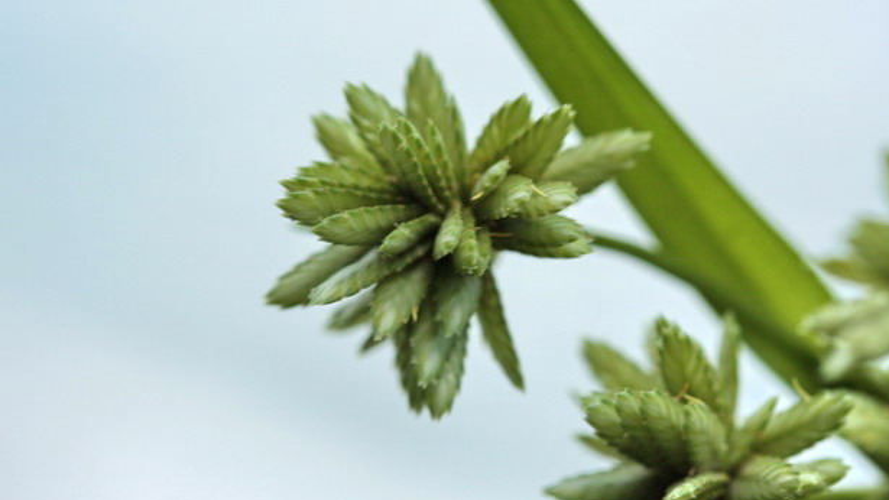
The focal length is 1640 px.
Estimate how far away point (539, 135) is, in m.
0.079
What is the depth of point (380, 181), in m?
0.080
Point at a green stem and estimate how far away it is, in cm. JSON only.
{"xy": [719, 299], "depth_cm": 8.9}
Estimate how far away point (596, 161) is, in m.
0.082
